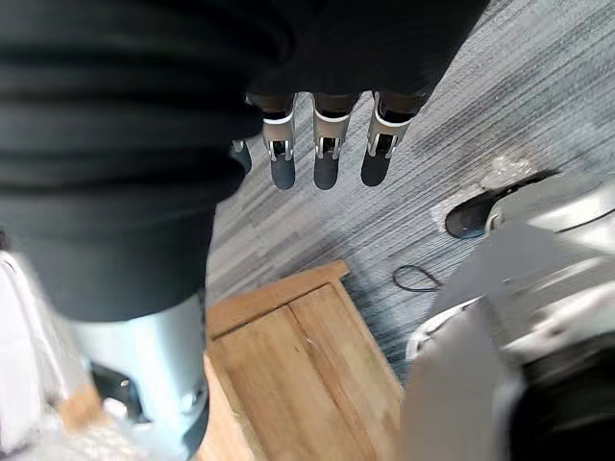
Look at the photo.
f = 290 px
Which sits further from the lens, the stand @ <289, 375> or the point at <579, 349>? the stand @ <289, 375>
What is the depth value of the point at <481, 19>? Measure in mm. about 504mm
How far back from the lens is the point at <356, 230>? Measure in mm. about 676mm
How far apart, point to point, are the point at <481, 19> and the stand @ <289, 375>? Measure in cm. about 67.2cm
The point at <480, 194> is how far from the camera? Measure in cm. about 55.4cm
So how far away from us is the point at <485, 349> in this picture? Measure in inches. about 5.5in
